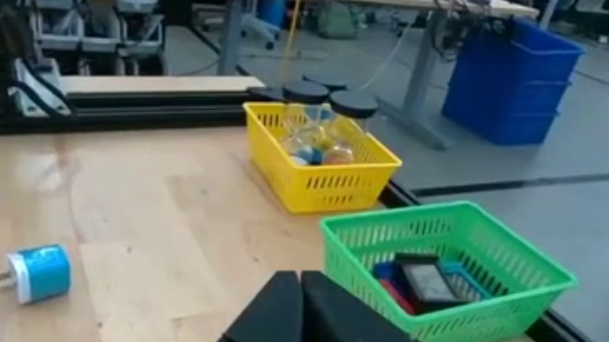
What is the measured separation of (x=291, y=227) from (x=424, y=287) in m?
0.142

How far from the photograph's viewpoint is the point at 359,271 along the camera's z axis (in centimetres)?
35.6

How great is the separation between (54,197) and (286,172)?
208mm

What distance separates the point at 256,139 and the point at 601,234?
225.7cm

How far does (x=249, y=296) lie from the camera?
0.394 meters

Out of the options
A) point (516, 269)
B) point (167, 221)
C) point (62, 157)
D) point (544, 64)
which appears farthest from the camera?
point (544, 64)

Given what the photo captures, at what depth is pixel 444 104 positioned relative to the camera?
3.354 m

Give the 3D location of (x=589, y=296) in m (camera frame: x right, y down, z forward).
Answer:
(0.980, 0.436, 1.965)

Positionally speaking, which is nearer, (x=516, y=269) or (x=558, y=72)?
(x=516, y=269)

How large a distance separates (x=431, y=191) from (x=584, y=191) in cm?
84.7

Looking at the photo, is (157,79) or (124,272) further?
(157,79)

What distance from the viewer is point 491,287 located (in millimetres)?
442

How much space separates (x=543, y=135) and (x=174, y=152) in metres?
2.993

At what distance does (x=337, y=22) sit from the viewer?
434.4 cm

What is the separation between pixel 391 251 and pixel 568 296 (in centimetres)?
175.2

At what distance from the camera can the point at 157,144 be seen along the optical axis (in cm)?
59.1

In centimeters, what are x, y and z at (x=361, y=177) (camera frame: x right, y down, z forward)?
(5.0, 0.7, 50.6)

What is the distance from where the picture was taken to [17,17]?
1.662 ft

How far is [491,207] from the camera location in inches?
96.01

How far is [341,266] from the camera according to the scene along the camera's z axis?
15.02 inches

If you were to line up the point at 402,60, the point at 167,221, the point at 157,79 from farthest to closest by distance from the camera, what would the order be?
the point at 402,60 > the point at 157,79 > the point at 167,221

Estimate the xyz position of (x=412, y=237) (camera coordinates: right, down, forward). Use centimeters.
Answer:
(8.6, 5.4, 44.8)

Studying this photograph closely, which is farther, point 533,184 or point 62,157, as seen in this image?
point 533,184
